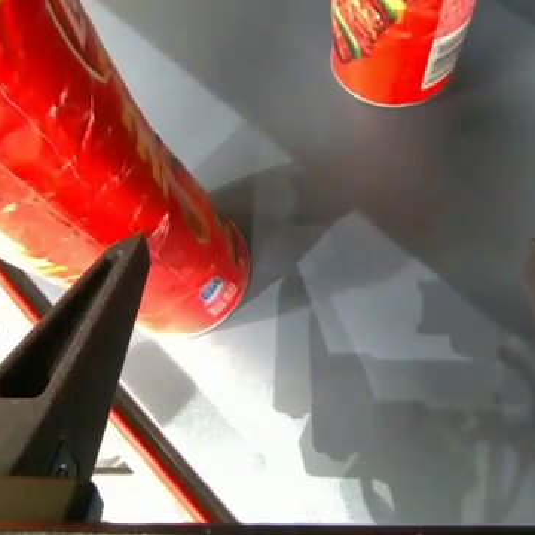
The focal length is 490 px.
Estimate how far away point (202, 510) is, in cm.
21.1
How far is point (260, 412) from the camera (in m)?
0.226
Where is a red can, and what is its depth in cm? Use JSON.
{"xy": [397, 36], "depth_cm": 22.5}
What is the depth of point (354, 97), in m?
0.278
